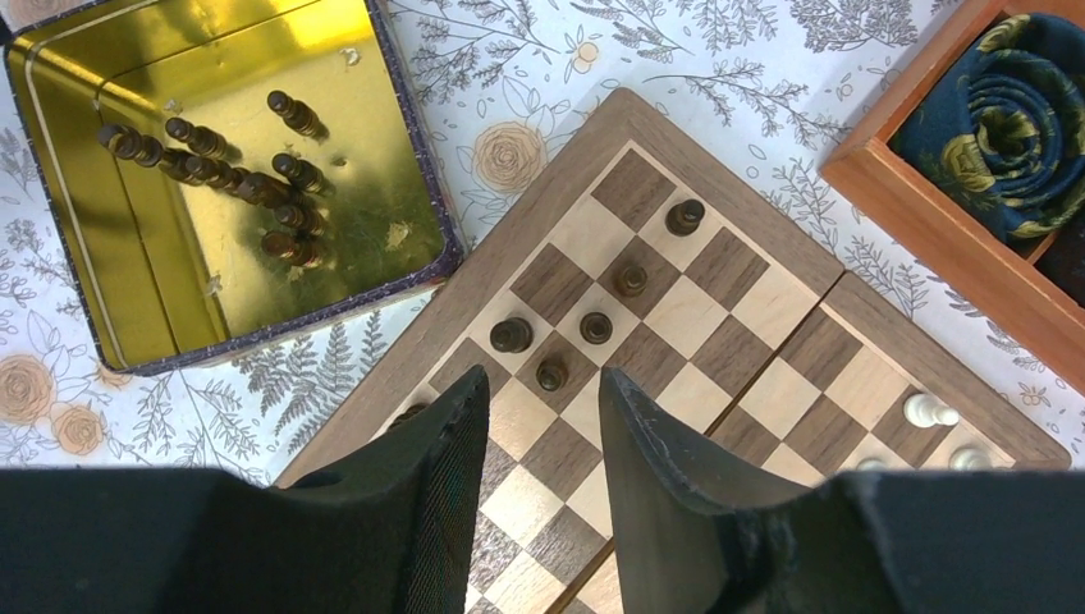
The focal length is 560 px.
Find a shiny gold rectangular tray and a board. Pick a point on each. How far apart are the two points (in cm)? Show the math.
Shiny gold rectangular tray: at (133, 63), depth ~ 29.5 cm
Board: at (763, 344), depth ~ 26.7 cm
Offset across the image ~ 36.0 cm
Depth offset = 29.5 - 26.7 = 2.8 cm
Total distance = sqrt(offset across the image**2 + depth offset**2) = sqrt(36.0**2 + 2.8**2) = 36.1 cm
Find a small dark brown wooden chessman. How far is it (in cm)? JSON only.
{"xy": [687, 211], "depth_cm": 24.4}
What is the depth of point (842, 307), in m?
0.27
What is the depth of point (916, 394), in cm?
26.3
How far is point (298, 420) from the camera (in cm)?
30.1
